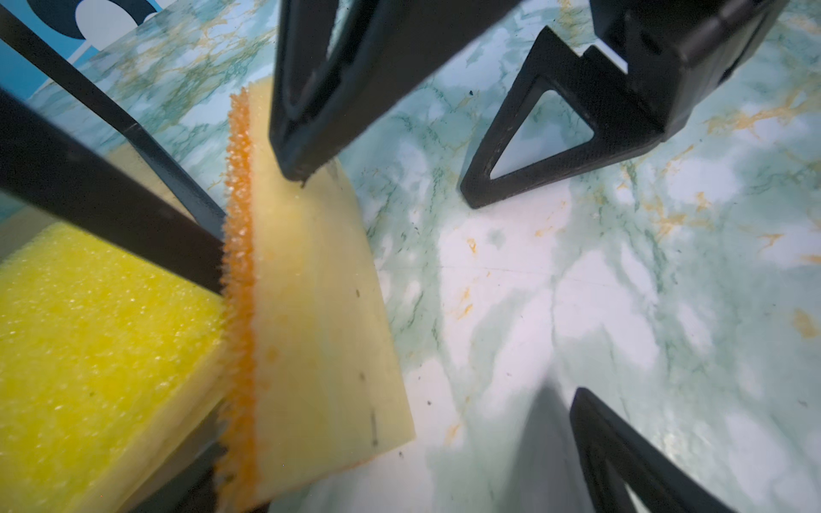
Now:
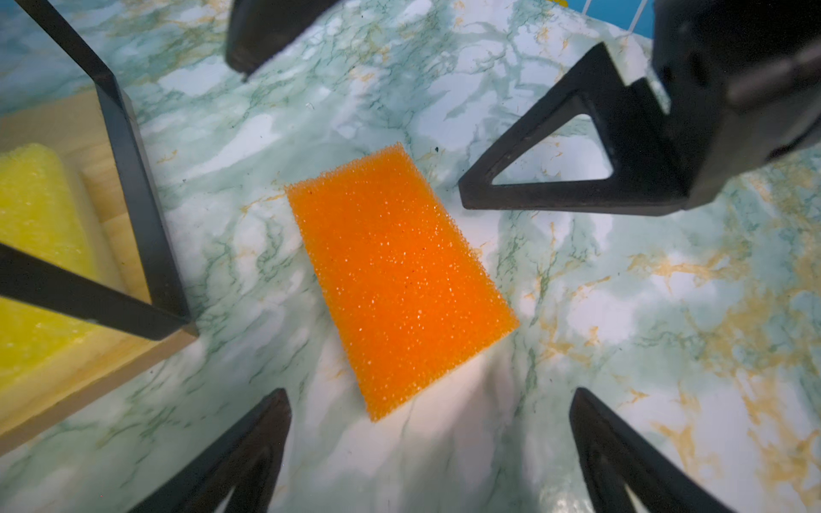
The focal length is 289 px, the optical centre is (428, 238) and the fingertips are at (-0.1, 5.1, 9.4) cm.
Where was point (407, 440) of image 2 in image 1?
[561, 346]
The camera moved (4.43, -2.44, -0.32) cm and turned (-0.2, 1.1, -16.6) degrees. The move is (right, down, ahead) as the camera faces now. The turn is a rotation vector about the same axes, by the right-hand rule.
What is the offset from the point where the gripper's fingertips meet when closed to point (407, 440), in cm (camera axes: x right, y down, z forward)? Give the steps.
In image 1: (561, 346)
Lens distortion: small
Without the rotation = (561, 346) rotated by (0.2, -1.1, 16.6) degrees = (518, 376)
Shift in x = 518 − 407 = 111 px
Pixels from centre = 518 − 428 = 90 px
Depth = (focal length × move right − pixels from centre × move ahead) ÷ shift = (289 × 4.43 − 90 × (-0.32)) ÷ 111 = (1280.27 − (-28.8)) ÷ 111 = 1309.07 ÷ 111 = 11.8 cm
Right of the camera ≈ -0.9 cm
Down from the camera ≈ 7.8 cm
From the fingertips = (right, down, depth) − fingertips = (-0.9, 7.8, 11.8) − (-0.1, 5.1, 9.4) = (-0.8, 2.7, 2.4) cm
Would the fingertips close on that exact spot? no
